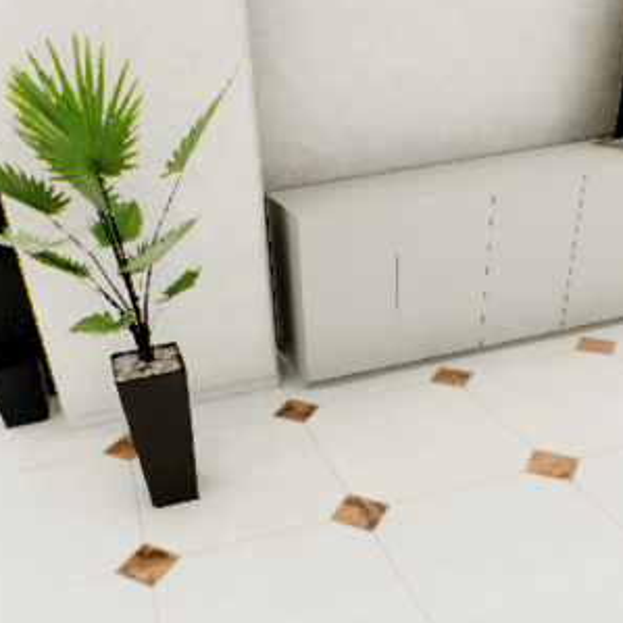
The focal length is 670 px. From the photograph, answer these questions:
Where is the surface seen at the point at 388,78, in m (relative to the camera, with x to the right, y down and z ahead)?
(0.32, -1.01, 3.26)

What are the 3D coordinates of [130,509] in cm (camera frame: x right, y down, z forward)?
(-68, 74, 234)

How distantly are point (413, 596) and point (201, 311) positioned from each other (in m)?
1.53

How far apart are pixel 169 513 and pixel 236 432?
1.87ft

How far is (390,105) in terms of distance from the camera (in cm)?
330

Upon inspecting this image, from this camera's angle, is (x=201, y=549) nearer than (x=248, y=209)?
Yes

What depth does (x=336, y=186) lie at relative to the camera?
128 inches

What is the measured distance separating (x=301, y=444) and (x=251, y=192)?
3.42ft

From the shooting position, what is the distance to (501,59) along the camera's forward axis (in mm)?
3408

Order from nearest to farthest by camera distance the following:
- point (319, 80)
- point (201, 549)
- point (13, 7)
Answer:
point (201, 549) < point (13, 7) < point (319, 80)

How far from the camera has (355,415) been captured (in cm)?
288

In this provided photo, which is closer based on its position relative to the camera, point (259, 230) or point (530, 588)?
point (530, 588)

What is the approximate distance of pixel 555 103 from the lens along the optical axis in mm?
3578

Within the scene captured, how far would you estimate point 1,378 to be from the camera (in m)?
2.82

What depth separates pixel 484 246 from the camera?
10.2ft

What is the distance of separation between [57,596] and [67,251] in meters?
1.34

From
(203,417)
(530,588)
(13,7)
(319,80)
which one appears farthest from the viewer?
(319,80)

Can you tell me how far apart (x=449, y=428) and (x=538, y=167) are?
129cm

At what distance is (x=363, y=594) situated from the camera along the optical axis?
1.92 meters

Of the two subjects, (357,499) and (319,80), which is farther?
(319,80)

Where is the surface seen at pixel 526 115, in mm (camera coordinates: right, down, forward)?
(1015, -903, 3550)

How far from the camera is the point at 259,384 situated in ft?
10.2

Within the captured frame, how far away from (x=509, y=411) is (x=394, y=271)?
0.77 metres
